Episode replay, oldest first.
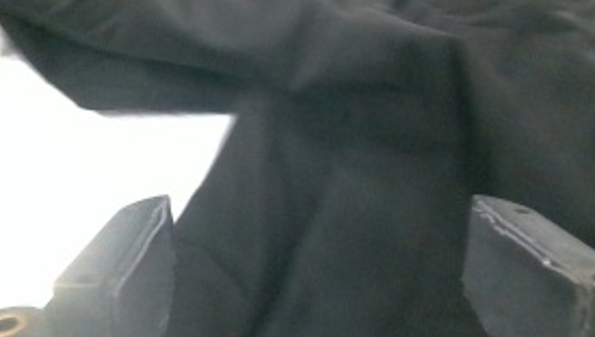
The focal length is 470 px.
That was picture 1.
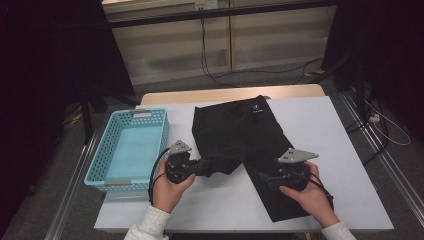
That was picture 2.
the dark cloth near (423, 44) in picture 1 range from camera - 17.3 centimetres
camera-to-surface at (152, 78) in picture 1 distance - 18.4 centimetres
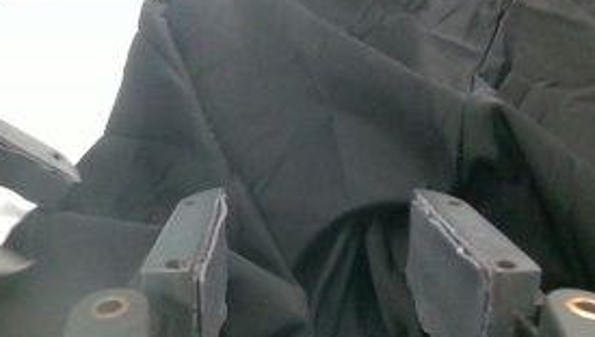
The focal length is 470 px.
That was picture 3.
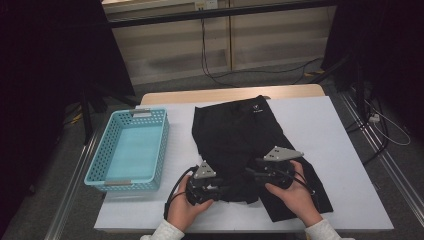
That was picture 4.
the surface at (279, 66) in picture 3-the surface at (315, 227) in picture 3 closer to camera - The surface at (315, 227) in picture 3
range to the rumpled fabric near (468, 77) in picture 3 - 18.6 centimetres
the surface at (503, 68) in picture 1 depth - 18.0 centimetres
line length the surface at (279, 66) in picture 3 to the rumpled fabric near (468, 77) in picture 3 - 7.3 centimetres
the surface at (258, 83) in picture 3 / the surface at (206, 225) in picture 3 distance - 11.1 centimetres
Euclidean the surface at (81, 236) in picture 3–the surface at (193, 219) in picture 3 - 7.1 centimetres
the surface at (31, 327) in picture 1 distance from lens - 5.7 centimetres
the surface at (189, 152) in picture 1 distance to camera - 16.8 centimetres
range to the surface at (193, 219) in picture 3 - 8.8 centimetres
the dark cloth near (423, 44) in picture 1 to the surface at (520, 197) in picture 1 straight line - 6.4 centimetres
